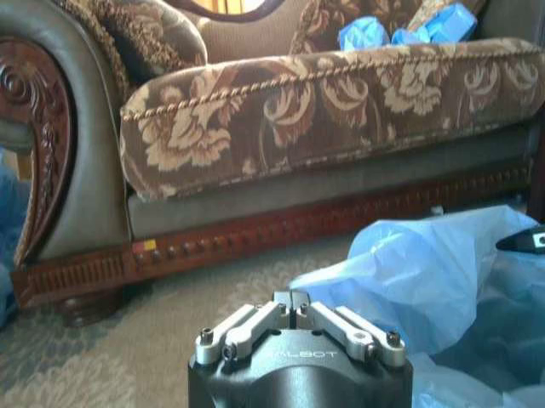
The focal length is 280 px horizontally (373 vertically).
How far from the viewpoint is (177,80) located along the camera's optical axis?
0.644 metres

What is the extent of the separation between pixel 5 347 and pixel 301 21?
4.493ft

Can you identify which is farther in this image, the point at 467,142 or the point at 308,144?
the point at 467,142

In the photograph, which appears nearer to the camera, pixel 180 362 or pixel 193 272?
pixel 180 362

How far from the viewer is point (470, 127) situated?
81.9 cm

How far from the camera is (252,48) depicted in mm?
1452

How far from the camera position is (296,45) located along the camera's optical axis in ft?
4.292

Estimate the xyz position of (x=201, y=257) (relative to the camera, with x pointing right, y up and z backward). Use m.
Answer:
(-0.206, -0.107, -0.760)

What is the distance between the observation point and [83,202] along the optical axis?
660 millimetres

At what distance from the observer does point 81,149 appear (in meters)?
0.639

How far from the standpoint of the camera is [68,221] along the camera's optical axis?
662 millimetres

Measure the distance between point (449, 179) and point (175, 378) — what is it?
3.107 feet

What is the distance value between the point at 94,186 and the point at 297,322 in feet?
2.208

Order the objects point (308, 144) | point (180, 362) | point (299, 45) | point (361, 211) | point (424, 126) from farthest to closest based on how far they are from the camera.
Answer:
point (299, 45) > point (361, 211) > point (424, 126) > point (308, 144) > point (180, 362)

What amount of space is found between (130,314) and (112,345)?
3.80 inches

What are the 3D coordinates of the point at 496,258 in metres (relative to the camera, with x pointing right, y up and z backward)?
(0.201, -0.036, -0.251)

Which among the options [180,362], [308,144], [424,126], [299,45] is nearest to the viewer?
[180,362]

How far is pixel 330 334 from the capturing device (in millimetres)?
137

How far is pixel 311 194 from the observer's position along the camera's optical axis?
0.826 m

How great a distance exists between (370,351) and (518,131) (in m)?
1.207

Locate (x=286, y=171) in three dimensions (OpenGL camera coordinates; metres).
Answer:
(0.026, 0.067, -0.711)

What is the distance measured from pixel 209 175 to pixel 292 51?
2.841 feet

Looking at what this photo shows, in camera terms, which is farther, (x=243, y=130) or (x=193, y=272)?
(x=193, y=272)
